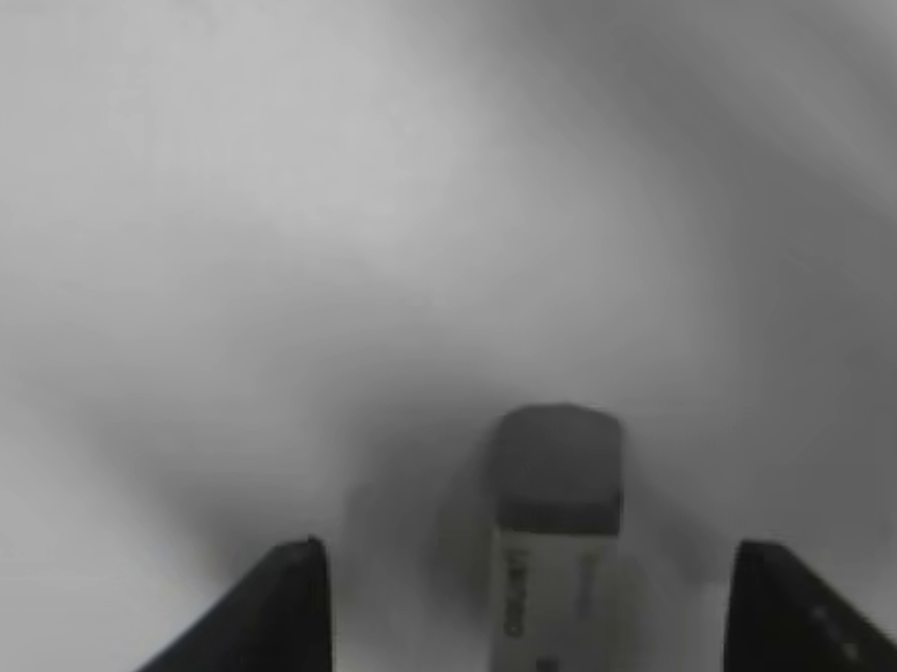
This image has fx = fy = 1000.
Measured from the fingertips, the eraser at pixel [551, 640] is 1 cm away.
